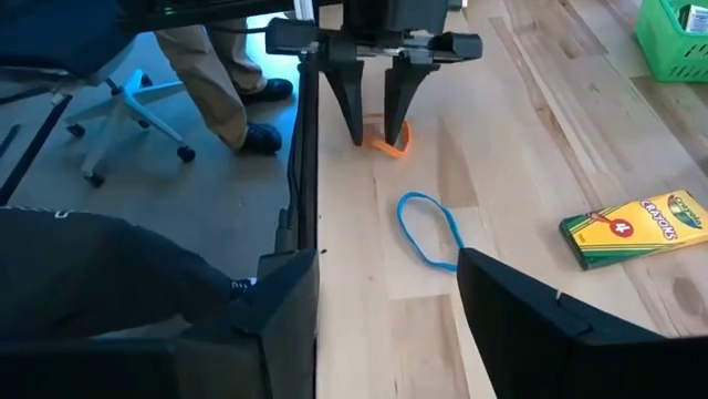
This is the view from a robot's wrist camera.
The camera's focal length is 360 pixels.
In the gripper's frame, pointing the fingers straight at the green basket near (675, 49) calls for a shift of 27.4 centimetres right and 7.0 centimetres up.
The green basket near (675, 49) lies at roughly 32.2 centimetres from the camera.
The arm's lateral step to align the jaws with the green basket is 27.4 centimetres right.
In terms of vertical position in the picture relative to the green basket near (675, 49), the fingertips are further down.
